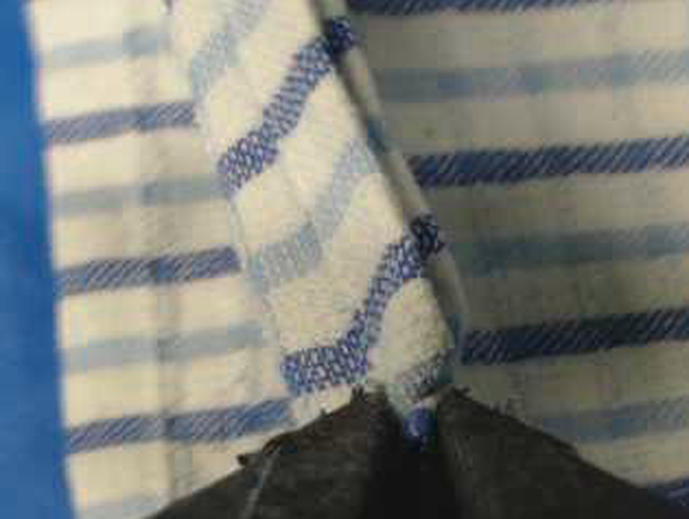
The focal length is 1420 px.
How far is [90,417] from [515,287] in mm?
65

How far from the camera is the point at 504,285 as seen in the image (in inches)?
8.21

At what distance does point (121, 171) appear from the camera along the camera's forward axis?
0.714 feet

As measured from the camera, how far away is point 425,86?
0.710 feet

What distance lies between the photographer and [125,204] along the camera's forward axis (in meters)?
0.216

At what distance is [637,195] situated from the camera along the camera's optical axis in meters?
0.211

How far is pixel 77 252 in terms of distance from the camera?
216 mm

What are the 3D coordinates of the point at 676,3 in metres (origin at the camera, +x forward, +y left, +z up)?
(0.216, -0.050, 0.039)

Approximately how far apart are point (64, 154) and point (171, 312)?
3.1cm

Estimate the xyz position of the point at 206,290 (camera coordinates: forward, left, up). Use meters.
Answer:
(0.211, 0.020, -0.005)

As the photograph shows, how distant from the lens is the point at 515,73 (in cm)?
21.6

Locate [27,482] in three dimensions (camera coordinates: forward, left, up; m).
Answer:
(0.217, 0.049, -0.034)

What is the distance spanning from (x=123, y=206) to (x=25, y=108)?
0.027 meters

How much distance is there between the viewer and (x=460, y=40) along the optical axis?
8.58 inches

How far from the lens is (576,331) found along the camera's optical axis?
20.6 cm

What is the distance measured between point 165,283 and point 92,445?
0.026 m
